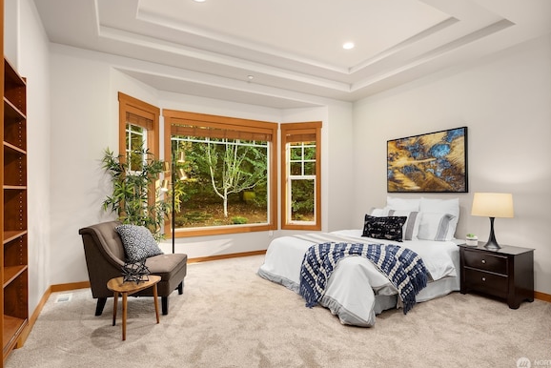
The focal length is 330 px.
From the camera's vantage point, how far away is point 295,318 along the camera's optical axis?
3040 mm

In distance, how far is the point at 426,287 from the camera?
11.4 ft

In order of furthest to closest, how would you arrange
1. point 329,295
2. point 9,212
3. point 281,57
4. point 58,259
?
1. point 281,57
2. point 58,259
3. point 329,295
4. point 9,212

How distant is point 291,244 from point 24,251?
8.56 feet

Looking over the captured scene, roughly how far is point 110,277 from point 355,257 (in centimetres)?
223

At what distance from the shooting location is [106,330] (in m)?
2.82

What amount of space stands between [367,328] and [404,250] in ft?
3.21

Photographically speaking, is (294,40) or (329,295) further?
(294,40)

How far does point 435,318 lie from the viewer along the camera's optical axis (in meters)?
3.00

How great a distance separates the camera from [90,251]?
3.02 meters

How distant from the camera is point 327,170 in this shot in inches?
234

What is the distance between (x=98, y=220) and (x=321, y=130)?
3.79 m

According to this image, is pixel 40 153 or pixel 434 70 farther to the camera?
pixel 434 70

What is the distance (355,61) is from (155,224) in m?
3.61

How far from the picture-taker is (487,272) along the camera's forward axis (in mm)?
3455

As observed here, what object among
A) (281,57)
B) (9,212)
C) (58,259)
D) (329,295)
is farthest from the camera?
(281,57)

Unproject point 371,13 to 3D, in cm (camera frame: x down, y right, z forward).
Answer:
(-181, 102, 349)

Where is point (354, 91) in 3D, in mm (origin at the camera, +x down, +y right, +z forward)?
(-1555, 1318, 5516)

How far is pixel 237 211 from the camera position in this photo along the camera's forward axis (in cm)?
636

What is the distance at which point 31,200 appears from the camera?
3006 mm

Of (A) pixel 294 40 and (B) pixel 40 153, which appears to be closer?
(B) pixel 40 153

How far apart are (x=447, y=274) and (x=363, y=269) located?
1.22 metres

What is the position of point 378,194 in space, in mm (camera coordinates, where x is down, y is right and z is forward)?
(183, 1748, 5591)
